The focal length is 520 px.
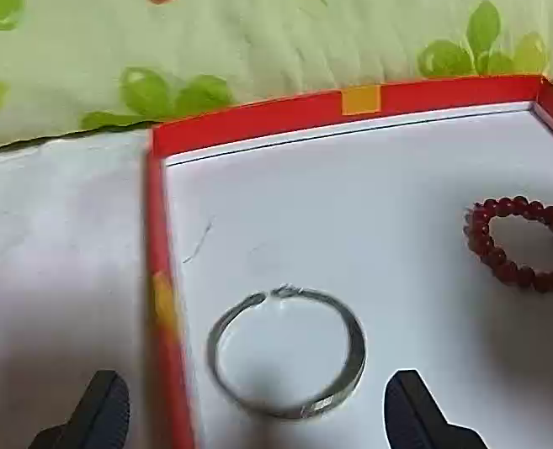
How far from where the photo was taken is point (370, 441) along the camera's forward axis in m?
0.18

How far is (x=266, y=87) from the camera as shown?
0.32 meters

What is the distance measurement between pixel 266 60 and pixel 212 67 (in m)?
0.03

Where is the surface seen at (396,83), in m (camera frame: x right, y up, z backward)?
(0.074, 0.087, -0.303)

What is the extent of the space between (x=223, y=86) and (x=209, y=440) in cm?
21.7

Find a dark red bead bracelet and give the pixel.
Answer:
[526, 244]

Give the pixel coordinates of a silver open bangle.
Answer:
(288,353)

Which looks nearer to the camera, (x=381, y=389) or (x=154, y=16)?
(x=381, y=389)

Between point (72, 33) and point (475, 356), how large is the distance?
29.4 centimetres

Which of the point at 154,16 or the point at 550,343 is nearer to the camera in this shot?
the point at 550,343

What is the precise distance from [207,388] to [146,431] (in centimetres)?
3.1

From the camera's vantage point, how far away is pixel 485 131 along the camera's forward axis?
1.010 ft

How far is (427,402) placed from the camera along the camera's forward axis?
10.6cm

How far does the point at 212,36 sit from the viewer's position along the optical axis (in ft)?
1.01

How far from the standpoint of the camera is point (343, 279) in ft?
0.76

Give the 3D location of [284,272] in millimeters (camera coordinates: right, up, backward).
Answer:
(4, -22, -237)

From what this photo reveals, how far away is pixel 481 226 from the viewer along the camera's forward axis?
244 millimetres

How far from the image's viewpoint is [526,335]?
0.21 meters
